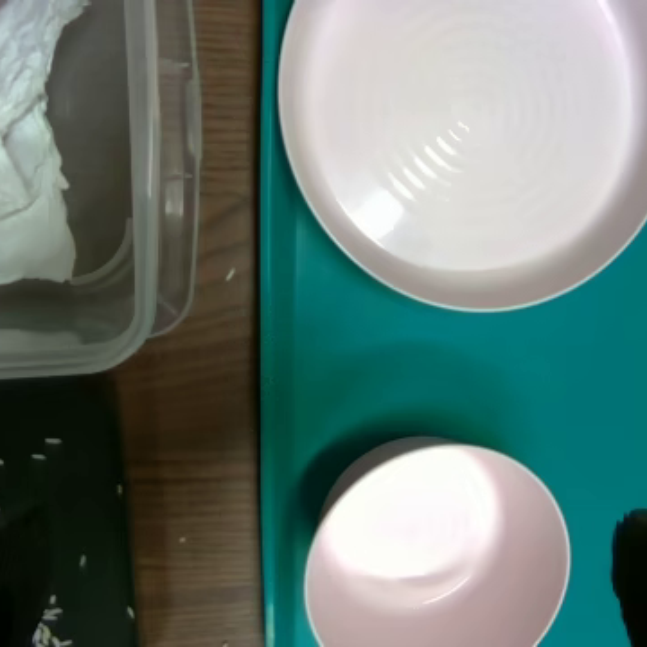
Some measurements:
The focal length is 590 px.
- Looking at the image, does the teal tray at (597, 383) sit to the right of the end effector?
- Yes
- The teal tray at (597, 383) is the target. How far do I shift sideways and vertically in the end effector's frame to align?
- 5.4 in to the right, then 3.5 in down
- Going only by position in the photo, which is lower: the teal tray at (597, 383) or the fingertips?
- The fingertips
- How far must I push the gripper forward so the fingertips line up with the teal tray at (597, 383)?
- 7.5 in
